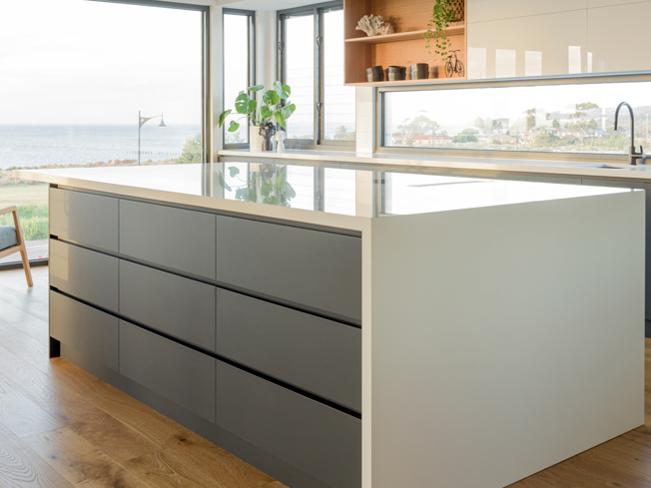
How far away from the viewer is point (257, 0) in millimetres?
6408

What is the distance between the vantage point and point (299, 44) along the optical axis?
22.9ft

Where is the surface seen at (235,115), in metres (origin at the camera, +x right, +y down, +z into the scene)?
(-0.87, -1.24, 7.16)

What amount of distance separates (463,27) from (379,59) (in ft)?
3.79

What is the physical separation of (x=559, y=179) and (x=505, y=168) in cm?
33

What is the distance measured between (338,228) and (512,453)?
0.89 meters

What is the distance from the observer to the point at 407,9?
5.67 m

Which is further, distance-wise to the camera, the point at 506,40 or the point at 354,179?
the point at 506,40

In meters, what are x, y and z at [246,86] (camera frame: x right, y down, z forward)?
(-0.77, -1.54, 7.25)

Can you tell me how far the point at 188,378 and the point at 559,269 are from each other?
127 cm

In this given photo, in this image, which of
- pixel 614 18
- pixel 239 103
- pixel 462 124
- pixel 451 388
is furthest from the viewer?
pixel 239 103

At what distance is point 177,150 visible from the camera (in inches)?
273

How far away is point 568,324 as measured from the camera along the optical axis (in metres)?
2.32

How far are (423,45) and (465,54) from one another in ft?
2.09

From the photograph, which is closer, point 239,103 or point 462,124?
point 462,124

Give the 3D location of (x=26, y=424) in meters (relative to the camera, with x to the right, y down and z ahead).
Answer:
(-1.07, 0.65, 2.71)

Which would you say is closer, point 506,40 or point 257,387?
point 257,387

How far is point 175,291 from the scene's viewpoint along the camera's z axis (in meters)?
2.60

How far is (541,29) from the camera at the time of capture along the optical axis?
4.41 meters

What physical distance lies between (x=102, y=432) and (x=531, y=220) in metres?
1.63

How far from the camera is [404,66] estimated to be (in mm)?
5790

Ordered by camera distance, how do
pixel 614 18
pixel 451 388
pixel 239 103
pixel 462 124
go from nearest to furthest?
1. pixel 451 388
2. pixel 614 18
3. pixel 462 124
4. pixel 239 103

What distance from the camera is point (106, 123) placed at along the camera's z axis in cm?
646
